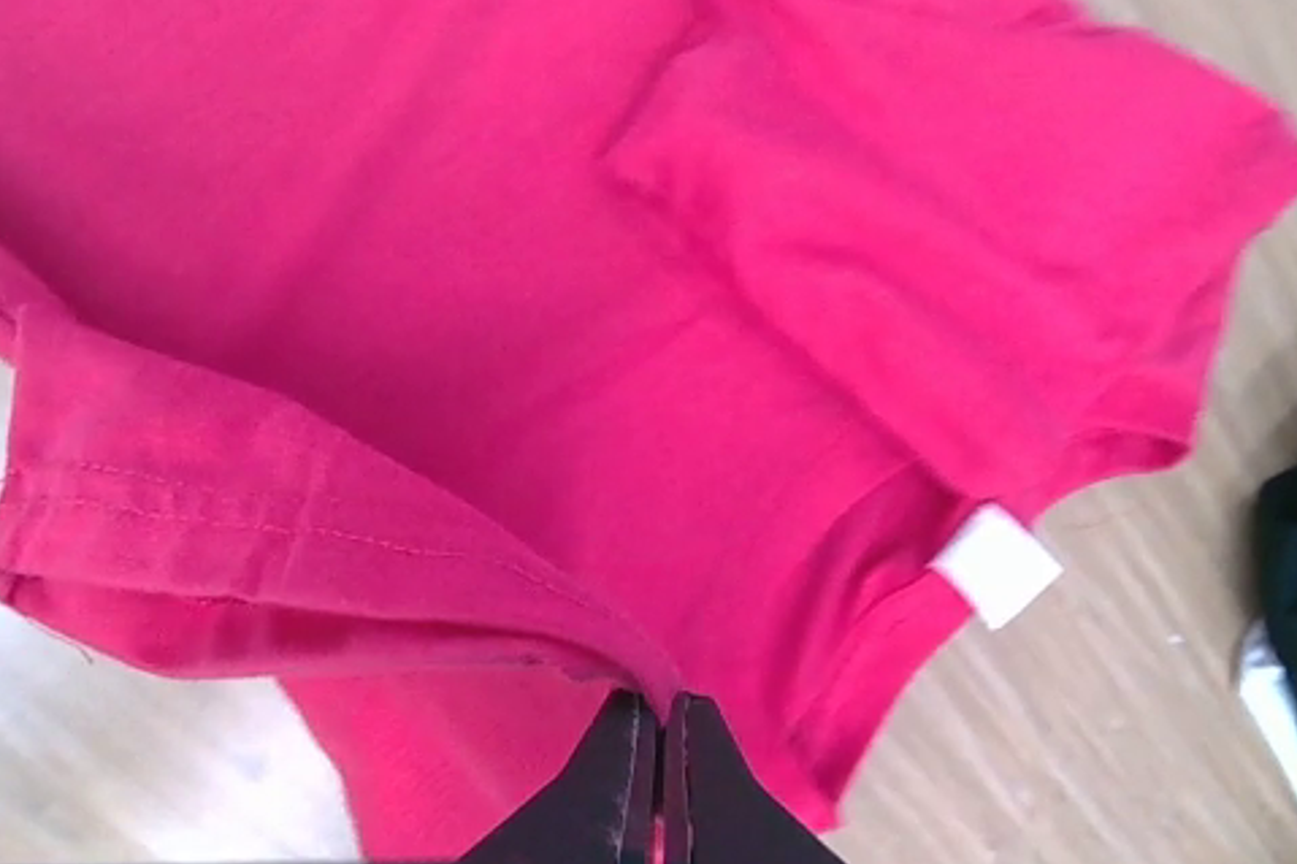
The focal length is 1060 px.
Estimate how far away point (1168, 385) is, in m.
0.35
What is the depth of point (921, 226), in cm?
30.4
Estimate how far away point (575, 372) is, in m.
0.29
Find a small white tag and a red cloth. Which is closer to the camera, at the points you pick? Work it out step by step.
Small white tag: pixel (997, 564), depth ~ 31.1 cm
Red cloth: pixel (510, 326), depth ~ 27.8 cm
Depths: 27.8 < 31.1
Closer to the camera: red cloth
